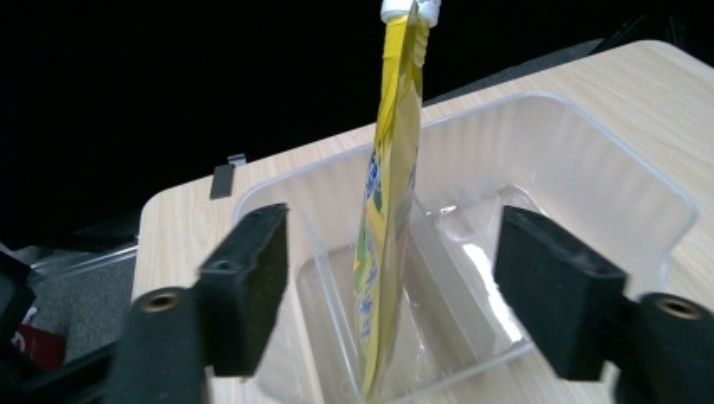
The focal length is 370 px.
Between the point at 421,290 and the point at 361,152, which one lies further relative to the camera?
the point at 421,290

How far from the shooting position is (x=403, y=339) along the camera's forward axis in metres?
0.255

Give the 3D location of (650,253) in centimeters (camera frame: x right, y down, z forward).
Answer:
(17.4, 3.0, 21.5)

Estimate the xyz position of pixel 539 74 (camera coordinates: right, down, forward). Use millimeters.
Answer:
(207, -143, 411)

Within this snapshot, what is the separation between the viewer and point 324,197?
0.264m

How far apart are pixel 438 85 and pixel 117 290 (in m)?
1.139

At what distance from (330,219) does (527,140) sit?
163 millimetres

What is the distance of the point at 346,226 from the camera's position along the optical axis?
0.958 ft

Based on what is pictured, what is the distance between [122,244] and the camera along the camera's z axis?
1189 mm

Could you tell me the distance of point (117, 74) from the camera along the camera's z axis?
0.732 m

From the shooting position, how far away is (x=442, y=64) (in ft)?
3.351

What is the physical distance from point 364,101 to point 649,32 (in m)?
0.890

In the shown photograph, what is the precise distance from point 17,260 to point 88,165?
1.883 feet

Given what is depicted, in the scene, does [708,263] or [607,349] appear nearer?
[607,349]

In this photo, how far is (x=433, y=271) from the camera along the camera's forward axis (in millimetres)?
279

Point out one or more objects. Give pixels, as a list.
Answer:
- pouch (391, 160)

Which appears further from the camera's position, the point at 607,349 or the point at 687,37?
the point at 687,37

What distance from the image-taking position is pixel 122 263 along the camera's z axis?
115.2 centimetres
